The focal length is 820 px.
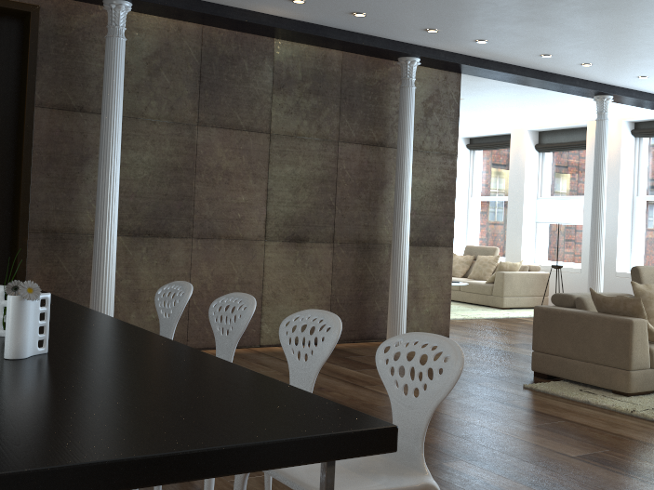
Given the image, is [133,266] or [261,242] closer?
[133,266]

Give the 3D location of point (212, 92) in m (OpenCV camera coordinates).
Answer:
(-1.02, -1.37, 7.43)

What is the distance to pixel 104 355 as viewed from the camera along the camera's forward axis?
2.62m

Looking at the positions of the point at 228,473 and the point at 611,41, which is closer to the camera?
the point at 228,473

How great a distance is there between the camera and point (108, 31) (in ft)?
22.0

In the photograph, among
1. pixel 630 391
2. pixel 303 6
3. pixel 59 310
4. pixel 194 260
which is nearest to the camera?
pixel 59 310

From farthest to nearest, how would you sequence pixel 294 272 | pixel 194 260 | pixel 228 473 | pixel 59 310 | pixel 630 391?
pixel 294 272, pixel 194 260, pixel 630 391, pixel 59 310, pixel 228 473

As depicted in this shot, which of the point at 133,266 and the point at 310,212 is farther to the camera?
the point at 310,212

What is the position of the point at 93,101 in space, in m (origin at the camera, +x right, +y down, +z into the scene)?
(-1.92, -1.19, 6.90)

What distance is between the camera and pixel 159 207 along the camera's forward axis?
724 cm

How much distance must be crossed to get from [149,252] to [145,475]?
5.80 m

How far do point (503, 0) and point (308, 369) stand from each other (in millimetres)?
4230

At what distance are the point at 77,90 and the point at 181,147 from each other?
99 centimetres

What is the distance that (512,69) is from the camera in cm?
873

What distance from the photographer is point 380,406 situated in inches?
214

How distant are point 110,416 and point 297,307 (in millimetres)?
6152

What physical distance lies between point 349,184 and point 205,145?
156 centimetres

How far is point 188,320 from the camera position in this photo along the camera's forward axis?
742cm

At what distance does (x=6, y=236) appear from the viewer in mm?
6835

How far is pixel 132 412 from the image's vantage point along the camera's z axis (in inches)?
73.9

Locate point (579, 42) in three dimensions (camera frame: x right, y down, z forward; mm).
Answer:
(2360, -1899, 7548)

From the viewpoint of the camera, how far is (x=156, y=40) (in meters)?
7.15

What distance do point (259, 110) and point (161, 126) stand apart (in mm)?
957
